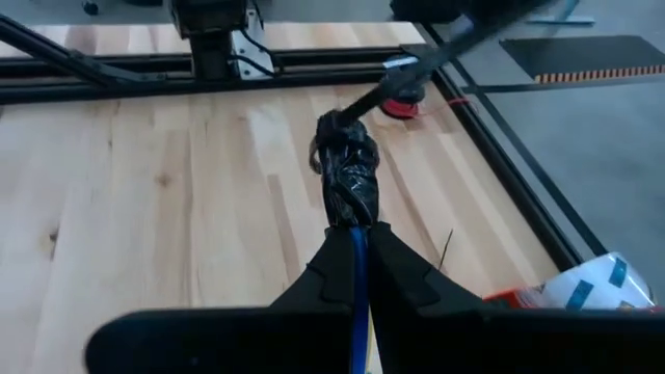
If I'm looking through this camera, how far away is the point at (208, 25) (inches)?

Approx. 16.4 in.

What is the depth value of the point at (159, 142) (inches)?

Approx. 16.9 in.

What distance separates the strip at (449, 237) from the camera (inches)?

Approx. 16.0 in.

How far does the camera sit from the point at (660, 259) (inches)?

Approx. 57.8 in.

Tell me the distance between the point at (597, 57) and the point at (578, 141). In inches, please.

Approx. 42.2 in.

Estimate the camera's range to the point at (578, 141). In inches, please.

Approx. 73.0 in.

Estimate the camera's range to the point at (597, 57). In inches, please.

Approx. 95.9 in.

